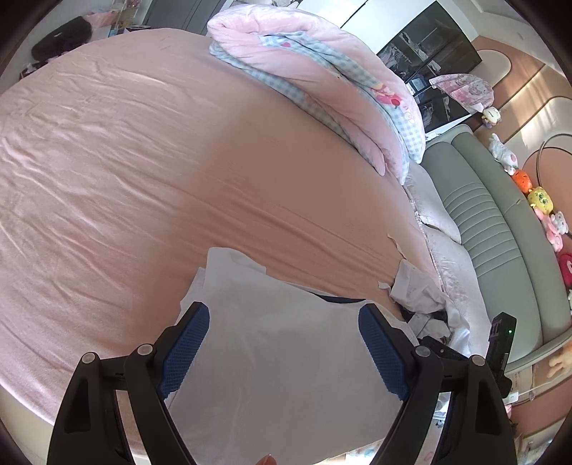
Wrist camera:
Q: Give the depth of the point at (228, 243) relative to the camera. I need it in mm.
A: I'd estimate 265 mm.
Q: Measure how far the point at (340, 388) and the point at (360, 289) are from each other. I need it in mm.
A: roughly 194 mm
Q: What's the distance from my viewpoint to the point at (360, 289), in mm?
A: Close to 362 mm.
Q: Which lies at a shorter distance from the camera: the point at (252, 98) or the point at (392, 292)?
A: The point at (392, 292) is the nearer one.
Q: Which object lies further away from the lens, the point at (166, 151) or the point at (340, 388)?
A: That's the point at (166, 151).
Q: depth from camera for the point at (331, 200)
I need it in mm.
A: It's roughly 455 mm from the lens.
